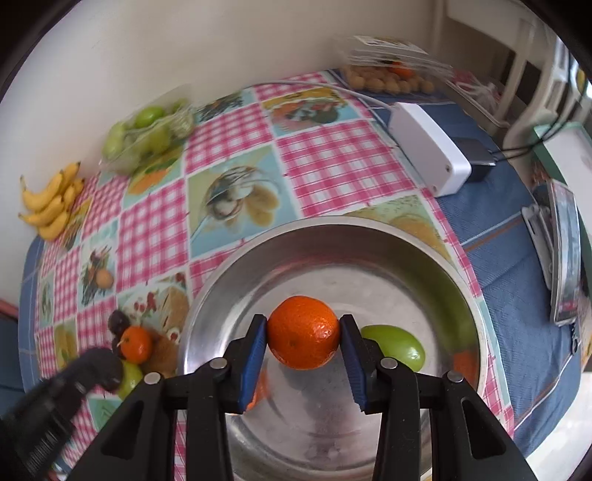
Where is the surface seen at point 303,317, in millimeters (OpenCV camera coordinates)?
(2, 29, 113)

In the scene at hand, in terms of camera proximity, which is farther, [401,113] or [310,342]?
[401,113]

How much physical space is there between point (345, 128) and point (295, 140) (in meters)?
0.066

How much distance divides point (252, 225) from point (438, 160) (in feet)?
0.642

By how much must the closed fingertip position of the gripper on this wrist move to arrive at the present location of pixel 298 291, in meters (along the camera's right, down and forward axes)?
(-0.003, -0.011, 0.058)

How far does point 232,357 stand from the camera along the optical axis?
0.084m

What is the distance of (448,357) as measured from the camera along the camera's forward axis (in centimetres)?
14.4

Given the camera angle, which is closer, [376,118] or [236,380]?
[236,380]

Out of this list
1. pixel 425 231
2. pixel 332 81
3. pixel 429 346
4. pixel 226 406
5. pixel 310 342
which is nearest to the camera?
pixel 226 406

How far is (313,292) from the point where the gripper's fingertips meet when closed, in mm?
58

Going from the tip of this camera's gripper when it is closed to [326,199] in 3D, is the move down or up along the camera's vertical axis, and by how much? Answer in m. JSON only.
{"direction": "up", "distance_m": 0.096}

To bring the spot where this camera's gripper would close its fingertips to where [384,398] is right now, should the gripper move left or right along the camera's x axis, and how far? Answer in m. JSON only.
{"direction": "right", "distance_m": 0.028}

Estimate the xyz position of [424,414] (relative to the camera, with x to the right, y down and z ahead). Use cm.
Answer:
(9.9, 12.2, 13.0)

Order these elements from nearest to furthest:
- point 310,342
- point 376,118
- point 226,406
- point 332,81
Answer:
point 226,406, point 310,342, point 376,118, point 332,81

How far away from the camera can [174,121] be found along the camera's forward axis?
248 millimetres

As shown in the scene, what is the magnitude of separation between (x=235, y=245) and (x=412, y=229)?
169mm

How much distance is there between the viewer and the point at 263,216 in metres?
0.219

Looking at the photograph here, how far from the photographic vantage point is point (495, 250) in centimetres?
17.3

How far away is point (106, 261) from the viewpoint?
0.768 feet

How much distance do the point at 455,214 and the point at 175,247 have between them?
30.1cm

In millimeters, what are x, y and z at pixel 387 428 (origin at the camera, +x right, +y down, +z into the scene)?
(25, 48, 48)

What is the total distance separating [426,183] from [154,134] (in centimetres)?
37.2

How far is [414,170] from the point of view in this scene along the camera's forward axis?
0.216 m

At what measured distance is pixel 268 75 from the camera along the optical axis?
31.4 cm

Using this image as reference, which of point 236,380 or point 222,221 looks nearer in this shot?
point 236,380

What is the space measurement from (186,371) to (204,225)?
0.148 metres

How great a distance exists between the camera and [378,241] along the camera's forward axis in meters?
0.168
